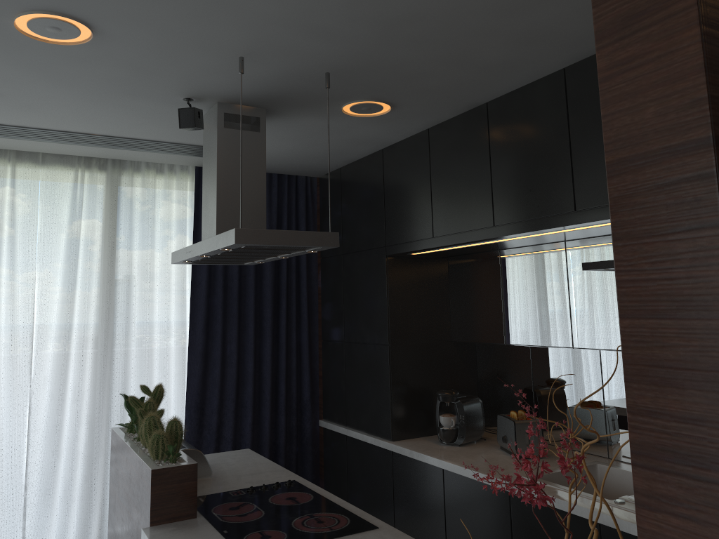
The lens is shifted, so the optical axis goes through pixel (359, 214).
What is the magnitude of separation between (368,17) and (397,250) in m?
1.82

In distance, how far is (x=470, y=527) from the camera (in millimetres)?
3033

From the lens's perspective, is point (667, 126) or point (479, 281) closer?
point (667, 126)

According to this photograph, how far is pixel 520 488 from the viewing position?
73cm

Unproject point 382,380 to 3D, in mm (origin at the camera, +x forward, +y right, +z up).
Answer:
(3802, 140, -1021)

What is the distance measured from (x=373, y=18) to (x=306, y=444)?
10.8ft

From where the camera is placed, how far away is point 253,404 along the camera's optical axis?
426 centimetres

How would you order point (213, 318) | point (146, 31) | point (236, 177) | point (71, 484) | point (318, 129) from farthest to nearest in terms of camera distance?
point (213, 318) > point (71, 484) > point (318, 129) > point (236, 177) > point (146, 31)

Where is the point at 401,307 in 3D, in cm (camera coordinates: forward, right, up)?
(384, 26, -58)

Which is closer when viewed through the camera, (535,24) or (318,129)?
(535,24)

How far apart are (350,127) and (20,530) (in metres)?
3.00

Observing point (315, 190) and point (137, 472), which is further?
point (315, 190)

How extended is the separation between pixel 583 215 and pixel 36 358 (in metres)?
3.23

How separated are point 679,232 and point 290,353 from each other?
4152mm

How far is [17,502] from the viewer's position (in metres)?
3.60

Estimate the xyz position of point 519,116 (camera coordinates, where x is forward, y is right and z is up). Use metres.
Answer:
(2.89, 0.74, 0.46)

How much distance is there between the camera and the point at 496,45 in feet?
7.96

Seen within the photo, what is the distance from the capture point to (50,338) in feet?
12.6

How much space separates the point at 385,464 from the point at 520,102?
227cm

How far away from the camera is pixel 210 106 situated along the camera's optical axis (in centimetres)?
306

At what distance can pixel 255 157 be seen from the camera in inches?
120

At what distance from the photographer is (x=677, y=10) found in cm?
56

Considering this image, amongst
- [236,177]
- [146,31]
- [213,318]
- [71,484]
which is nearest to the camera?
[146,31]
